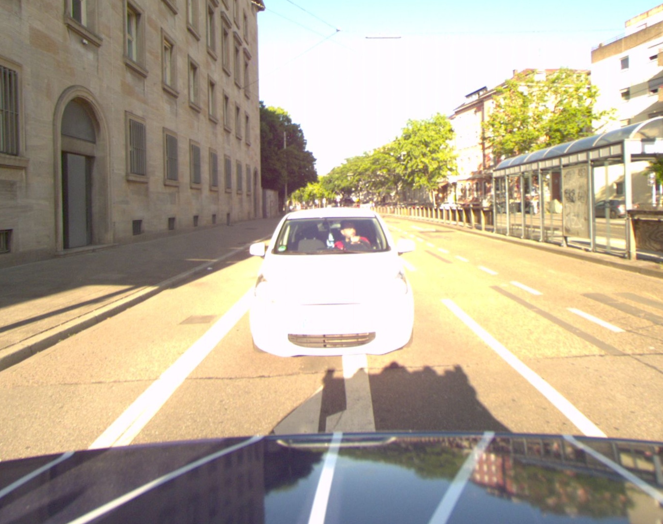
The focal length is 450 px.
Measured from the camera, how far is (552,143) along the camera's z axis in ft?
142

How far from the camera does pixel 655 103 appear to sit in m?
35.0

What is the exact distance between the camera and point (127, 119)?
49.8ft

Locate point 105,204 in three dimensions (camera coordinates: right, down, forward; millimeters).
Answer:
(-7117, -1840, 14129)

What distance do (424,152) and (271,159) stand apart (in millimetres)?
25903

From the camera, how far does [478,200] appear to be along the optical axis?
63.3 metres

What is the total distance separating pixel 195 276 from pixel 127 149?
289 inches

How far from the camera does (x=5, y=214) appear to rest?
9.93 metres

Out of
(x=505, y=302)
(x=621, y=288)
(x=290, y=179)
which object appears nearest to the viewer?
(x=505, y=302)

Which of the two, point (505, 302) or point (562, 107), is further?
point (562, 107)

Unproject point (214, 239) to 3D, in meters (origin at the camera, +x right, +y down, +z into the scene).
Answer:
(-5.09, -1.04, 19.61)

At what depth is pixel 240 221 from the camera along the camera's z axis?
3255 centimetres

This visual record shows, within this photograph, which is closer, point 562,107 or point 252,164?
point 252,164

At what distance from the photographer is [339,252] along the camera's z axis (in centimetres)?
617

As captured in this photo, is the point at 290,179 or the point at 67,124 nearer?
the point at 67,124

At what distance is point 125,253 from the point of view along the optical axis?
46.4ft

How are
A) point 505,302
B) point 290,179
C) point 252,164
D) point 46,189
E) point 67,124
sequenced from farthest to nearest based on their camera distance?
point 290,179 > point 252,164 > point 67,124 > point 46,189 > point 505,302

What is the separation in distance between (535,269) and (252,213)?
95.6 ft

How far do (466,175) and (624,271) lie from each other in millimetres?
60376

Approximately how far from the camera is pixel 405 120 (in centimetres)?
6561

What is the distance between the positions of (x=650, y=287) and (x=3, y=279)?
12.4 m

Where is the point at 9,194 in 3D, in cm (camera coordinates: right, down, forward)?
(-724, -155, 1005)

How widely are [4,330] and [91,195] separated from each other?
896 centimetres
